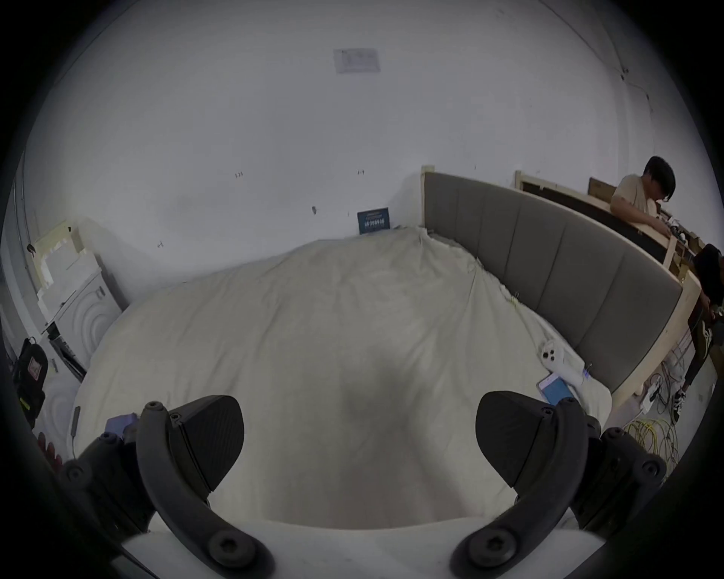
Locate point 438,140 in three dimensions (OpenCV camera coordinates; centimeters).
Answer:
(42.8, -84.2, 96.6)

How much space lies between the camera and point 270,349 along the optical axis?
1.721 feet

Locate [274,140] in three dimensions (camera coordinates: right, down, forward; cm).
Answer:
(-42.1, -71.8, 80.8)

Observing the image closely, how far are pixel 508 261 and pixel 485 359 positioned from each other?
0.33m

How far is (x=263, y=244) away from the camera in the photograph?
1.07 metres

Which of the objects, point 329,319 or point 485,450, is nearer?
point 485,450

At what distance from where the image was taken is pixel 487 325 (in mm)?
483

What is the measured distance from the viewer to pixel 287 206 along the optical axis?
1.00 meters

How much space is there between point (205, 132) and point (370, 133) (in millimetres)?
842

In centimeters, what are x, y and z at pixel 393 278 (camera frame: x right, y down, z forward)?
(10.3, -4.0, 71.8)

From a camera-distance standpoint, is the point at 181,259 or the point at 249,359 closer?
the point at 249,359

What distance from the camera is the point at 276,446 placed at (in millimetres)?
323

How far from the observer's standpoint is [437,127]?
3.018ft

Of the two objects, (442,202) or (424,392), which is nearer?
(424,392)

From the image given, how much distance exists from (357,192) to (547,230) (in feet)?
2.95

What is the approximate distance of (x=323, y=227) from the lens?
3.663 ft

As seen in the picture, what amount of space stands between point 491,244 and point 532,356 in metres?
0.39

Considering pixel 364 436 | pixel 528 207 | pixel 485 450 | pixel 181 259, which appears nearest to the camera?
pixel 485 450

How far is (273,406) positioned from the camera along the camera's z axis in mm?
394

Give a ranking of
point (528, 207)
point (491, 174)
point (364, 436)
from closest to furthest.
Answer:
point (364, 436) < point (528, 207) < point (491, 174)

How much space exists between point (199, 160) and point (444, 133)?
1.32 m

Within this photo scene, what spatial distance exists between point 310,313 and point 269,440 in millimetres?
374

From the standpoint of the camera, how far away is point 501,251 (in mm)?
581
